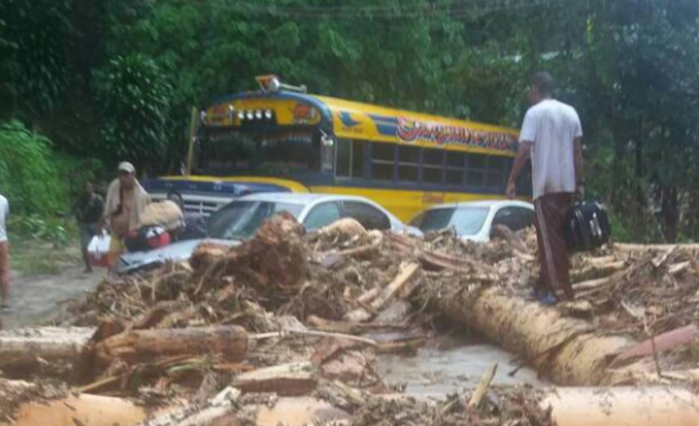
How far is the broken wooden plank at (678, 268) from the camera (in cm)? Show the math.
Edges: (667, 271), (690, 264)
True span ~ 18.7 cm
Apparent span = sqrt((690 - 667)**2 + (271 - 264)**2) = 24 px
Focal length ~ 1040 px
Distance = focal length * true span / apparent span = 1040 * 18.7 / 24 = 810.3 cm
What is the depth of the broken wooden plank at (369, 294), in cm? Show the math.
Edges: (358, 301), (381, 288)
True span ~ 21.4 cm
Apparent span = sqrt((381 - 358)**2 + (301 - 288)**2) = 26 px
Distance = focal length * true span / apparent span = 1040 * 21.4 / 26 = 856.0 cm
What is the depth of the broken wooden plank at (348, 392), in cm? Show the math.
Edges: (336, 379), (364, 403)
True span ~ 17.7 cm
Apparent span = sqrt((364 - 336)**2 + (403 - 379)**2) = 37 px
Distance = focal length * true span / apparent span = 1040 * 17.7 / 37 = 497.5 cm
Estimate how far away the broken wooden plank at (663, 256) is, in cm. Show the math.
Edges: (652, 264), (676, 247)
True span ~ 23.8 cm
Apparent span = sqrt((676 - 652)**2 + (264 - 247)**2) = 29 px
Distance = focal length * true span / apparent span = 1040 * 23.8 / 29 = 853.5 cm
